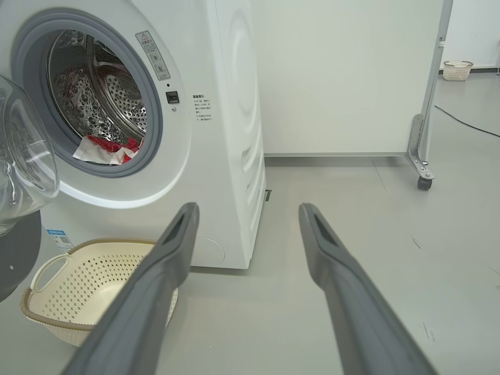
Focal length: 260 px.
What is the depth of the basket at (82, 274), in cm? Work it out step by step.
True size ≈ 23.6 cm
Edges: (45, 326), (109, 239)
Apparent size = √((109 − 45)² + (326 − 239)²) = 108 px
Depth = focal length × true size / apparent size = 260 × 23.6 / 108 = 56.8 cm
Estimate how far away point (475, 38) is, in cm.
232.3
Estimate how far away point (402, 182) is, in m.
1.01
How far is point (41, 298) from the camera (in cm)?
53.2
